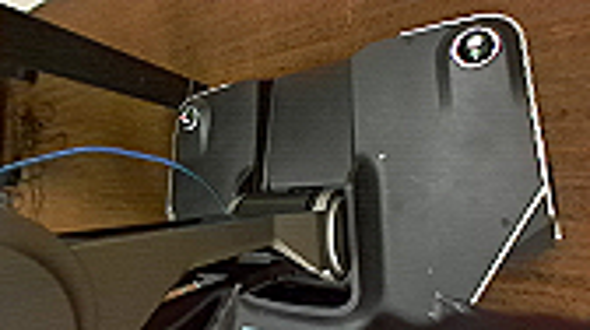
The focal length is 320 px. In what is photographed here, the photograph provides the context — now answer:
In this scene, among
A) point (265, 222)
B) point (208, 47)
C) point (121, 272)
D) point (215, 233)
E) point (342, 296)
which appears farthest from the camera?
point (208, 47)

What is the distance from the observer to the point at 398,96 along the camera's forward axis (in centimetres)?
46.4

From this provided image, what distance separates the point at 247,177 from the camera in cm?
58.1

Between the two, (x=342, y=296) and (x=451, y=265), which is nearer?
(x=451, y=265)

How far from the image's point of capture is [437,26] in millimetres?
451

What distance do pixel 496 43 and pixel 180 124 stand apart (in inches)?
23.24

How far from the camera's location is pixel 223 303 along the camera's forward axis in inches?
5.02

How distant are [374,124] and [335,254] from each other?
0.660 ft

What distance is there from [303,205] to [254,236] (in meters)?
0.117

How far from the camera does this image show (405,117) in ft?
1.491

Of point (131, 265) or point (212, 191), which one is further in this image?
point (212, 191)

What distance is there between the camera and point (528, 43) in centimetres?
48.6

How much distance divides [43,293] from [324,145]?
0.448 meters

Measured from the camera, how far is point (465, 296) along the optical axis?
380 millimetres

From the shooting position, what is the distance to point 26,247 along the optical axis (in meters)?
0.147

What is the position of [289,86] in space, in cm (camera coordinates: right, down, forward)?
(-0.9, -15.8, 63.4)

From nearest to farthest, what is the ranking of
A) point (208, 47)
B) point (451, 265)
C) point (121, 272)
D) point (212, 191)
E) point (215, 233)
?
point (121, 272) < point (215, 233) < point (451, 265) < point (212, 191) < point (208, 47)

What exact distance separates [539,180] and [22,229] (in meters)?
0.468

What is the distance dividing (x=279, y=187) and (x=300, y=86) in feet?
0.673

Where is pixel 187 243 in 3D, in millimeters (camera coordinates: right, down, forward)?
(-78, 58, 232)

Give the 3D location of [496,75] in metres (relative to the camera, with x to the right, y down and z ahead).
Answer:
(0.261, -0.115, 0.407)

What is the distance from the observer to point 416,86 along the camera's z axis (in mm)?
454

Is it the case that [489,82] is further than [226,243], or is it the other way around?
[489,82]
